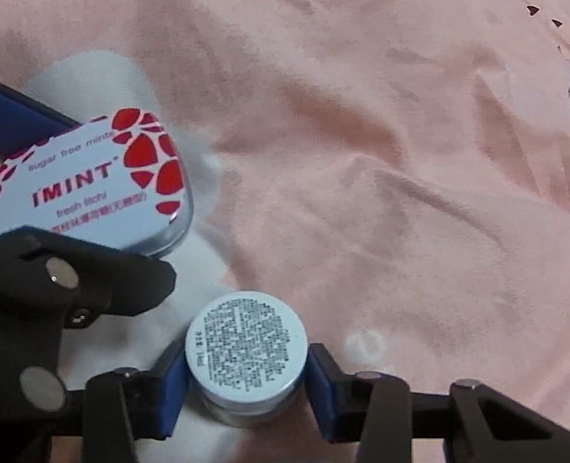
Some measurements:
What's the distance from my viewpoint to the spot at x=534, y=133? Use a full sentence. The spot at x=534, y=133 appears at a camera distance of 0.230 meters.
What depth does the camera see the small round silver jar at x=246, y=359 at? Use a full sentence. As far as I can tell, the small round silver jar at x=246, y=359 is 0.122 meters from the camera.
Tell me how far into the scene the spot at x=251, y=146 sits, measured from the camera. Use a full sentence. Relative to the camera, the spot at x=251, y=146 sits at a depth of 0.172 meters.
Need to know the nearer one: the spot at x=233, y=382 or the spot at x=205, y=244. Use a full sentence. Of the spot at x=233, y=382 and the spot at x=205, y=244, the lower depth value goes to the spot at x=233, y=382.
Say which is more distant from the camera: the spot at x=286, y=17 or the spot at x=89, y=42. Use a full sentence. Of the spot at x=286, y=17 and the spot at x=89, y=42, the one farther from the camera is the spot at x=286, y=17.
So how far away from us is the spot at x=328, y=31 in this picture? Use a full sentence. In camera coordinates, the spot at x=328, y=31 has a depth of 0.174 meters.
